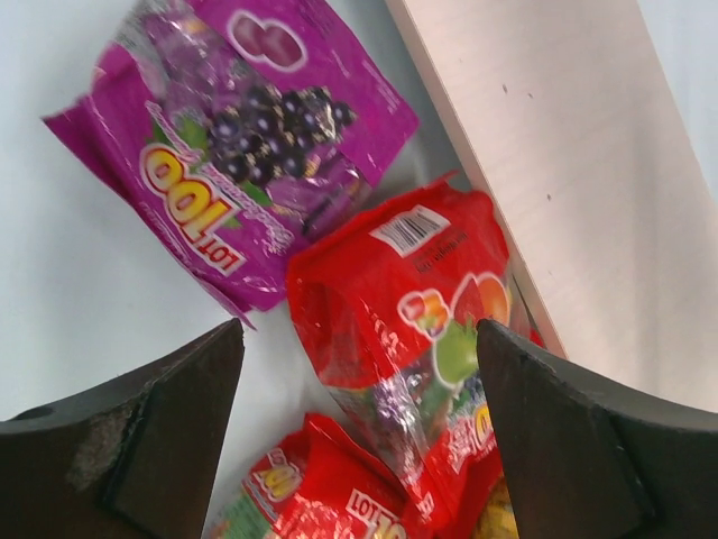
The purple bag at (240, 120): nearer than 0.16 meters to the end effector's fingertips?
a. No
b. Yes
b. Yes

